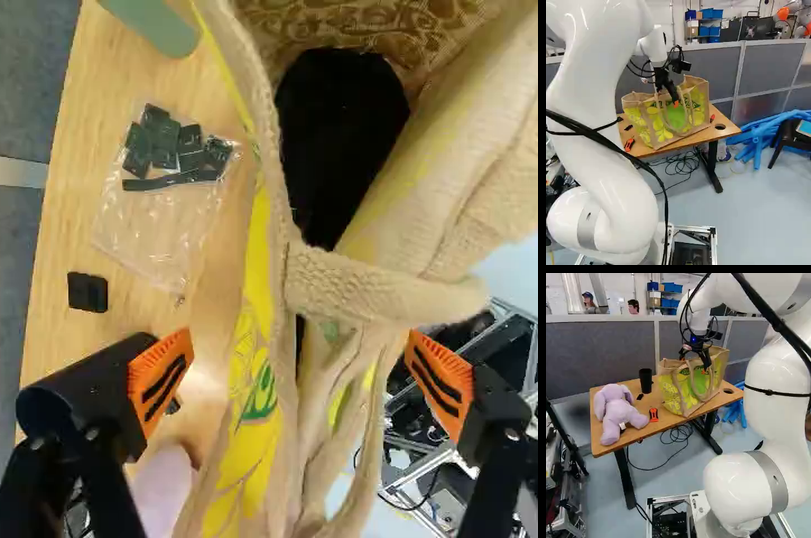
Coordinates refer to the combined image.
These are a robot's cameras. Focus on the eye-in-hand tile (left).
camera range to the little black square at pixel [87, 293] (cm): 42.4
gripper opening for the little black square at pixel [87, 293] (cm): 6.4
